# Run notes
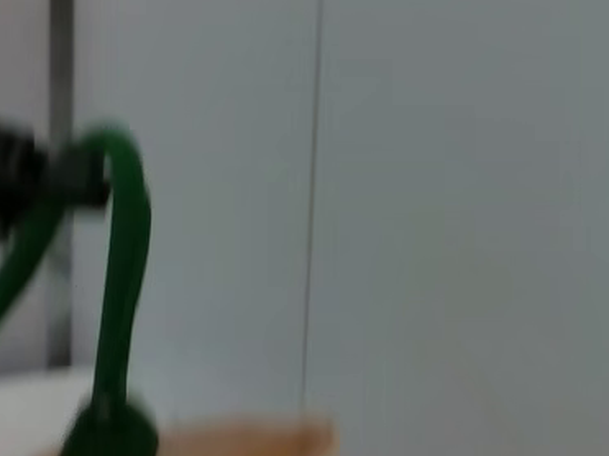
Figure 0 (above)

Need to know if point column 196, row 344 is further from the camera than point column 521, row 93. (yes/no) Yes
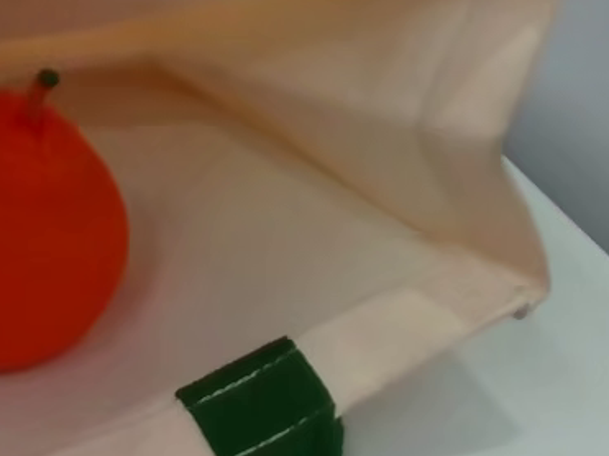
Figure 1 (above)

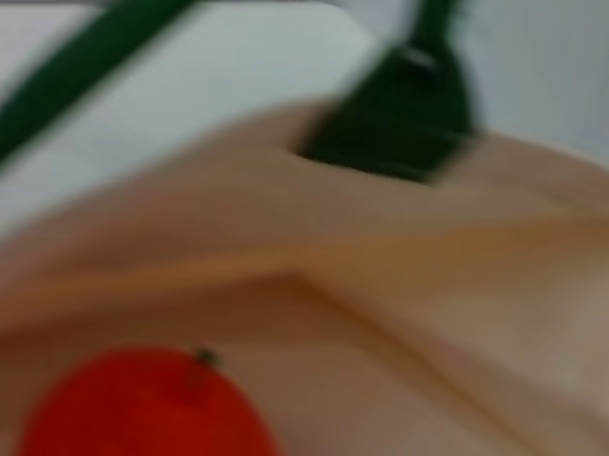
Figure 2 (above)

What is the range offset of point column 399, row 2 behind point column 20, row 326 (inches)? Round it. Approx. 11 inches
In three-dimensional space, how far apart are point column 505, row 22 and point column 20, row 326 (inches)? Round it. Approx. 13 inches
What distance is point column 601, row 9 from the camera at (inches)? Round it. Approx. 20 inches
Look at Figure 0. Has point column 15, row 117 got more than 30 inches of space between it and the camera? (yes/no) Yes
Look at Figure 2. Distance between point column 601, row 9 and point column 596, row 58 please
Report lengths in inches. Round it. Approx. 1 inch
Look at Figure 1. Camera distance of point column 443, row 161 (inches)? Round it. Approx. 13 inches
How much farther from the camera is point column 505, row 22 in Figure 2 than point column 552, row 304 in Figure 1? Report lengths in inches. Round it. 8 inches
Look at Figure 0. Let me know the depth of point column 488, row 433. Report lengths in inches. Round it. Approx. 21 inches
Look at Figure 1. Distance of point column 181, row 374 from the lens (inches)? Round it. Approx. 12 inches
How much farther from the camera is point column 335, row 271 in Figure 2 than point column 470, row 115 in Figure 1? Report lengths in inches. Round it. 4 inches
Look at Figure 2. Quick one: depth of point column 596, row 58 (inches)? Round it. Approx. 20 inches
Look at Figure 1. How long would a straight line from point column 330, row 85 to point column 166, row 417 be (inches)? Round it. Approx. 6 inches
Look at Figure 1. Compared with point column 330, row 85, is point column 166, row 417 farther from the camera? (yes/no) No
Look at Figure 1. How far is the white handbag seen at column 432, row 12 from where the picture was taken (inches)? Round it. Approx. 13 inches
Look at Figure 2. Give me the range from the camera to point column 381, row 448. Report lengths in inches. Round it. Approx. 15 inches
